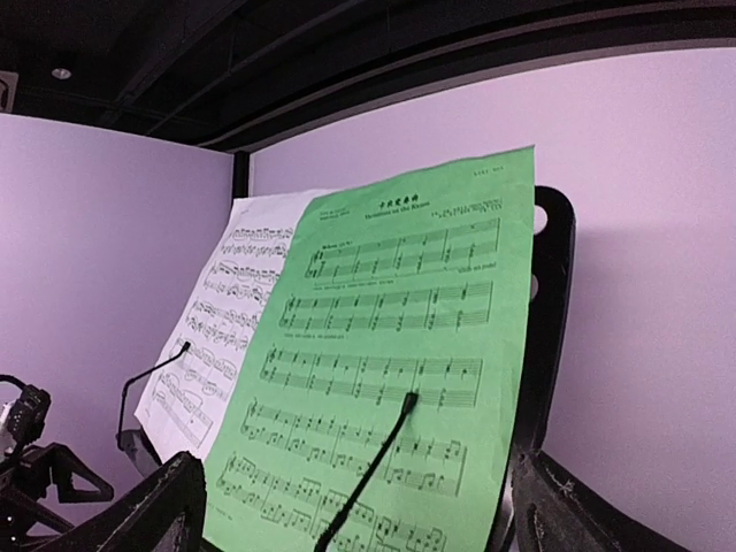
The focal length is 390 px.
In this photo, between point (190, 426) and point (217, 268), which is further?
point (217, 268)

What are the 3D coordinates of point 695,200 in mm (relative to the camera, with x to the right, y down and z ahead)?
(414, -94, 354)

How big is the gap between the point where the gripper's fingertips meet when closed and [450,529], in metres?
0.09

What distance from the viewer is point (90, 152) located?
2.099 ft

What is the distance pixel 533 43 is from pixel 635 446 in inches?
99.22

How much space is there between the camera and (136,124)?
3508 mm

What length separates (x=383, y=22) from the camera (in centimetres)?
247.8

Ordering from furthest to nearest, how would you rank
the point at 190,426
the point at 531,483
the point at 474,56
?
the point at 474,56, the point at 190,426, the point at 531,483

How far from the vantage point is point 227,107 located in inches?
144.96

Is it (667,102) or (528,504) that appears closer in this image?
(528,504)

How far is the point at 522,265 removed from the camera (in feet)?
0.62

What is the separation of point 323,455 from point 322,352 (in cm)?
6.9

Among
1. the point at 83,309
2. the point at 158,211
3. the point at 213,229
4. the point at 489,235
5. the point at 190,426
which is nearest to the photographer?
the point at 489,235

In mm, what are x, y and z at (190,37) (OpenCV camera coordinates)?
(-1233, -1771, 2366)

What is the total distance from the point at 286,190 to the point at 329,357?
2.074ft

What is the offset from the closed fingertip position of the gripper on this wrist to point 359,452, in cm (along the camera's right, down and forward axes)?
(0.1, 4.2, 10.4)

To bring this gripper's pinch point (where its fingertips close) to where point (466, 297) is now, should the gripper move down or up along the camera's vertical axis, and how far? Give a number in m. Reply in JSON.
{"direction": "up", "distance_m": 0.041}

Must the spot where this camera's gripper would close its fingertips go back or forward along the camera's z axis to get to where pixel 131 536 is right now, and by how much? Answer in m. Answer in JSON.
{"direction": "back", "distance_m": 0.036}

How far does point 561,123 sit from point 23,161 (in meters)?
0.91

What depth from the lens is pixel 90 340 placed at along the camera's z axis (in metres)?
0.65

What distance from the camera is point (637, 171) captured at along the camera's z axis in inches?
15.73

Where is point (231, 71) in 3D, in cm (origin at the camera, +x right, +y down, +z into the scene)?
(-106.3, -173.8, 292.0)

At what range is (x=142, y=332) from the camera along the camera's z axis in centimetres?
73.5

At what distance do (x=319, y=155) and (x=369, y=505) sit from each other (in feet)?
2.25

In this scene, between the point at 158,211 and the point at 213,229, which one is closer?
the point at 158,211

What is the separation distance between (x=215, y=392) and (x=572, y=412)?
1.478 ft

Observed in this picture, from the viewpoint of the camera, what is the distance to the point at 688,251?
36.7 cm
